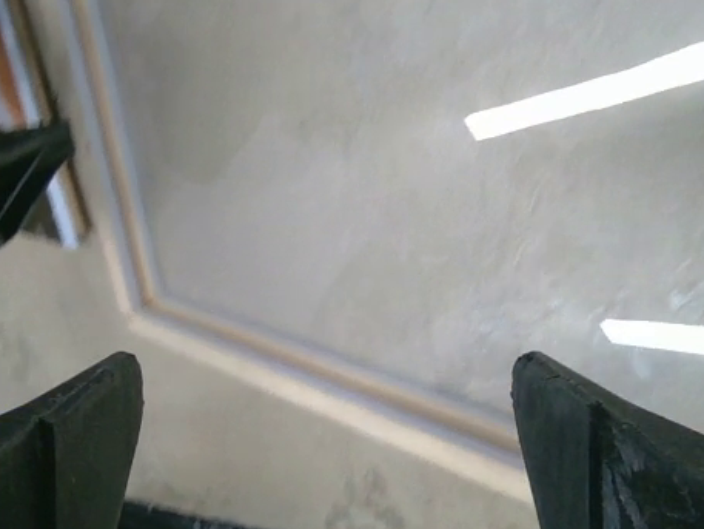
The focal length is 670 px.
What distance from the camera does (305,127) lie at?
0.883 feet

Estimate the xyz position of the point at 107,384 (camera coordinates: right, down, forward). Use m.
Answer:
(-0.046, 0.023, 0.123)

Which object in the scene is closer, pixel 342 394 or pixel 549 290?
pixel 549 290

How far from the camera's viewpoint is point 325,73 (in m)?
0.25

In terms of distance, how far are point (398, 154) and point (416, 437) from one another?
5.05 inches

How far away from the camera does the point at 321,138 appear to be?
267mm

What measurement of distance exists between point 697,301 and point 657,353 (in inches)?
0.91

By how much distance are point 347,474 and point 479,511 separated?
7.8cm

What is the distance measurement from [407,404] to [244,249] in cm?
10.7

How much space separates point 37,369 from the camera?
0.57m

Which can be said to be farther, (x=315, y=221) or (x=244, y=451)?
(x=244, y=451)

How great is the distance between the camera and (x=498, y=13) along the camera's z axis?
0.20 metres

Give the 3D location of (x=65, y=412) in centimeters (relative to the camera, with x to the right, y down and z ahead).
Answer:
(-4.6, 2.4, 10.4)

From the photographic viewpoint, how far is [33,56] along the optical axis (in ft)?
1.23

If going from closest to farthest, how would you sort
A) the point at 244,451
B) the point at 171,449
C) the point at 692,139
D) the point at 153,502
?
1. the point at 692,139
2. the point at 244,451
3. the point at 171,449
4. the point at 153,502

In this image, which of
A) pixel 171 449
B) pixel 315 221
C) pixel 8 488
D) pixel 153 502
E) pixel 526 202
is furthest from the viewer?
pixel 153 502

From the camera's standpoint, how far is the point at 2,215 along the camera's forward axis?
326 millimetres

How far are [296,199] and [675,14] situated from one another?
0.524 feet

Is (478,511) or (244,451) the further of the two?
(244,451)

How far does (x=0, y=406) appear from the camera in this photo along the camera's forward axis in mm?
683

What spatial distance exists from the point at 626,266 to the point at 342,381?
0.15 m

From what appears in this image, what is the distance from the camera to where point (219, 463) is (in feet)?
1.40

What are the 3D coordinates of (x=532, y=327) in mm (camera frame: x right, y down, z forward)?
(64, 23, 240)
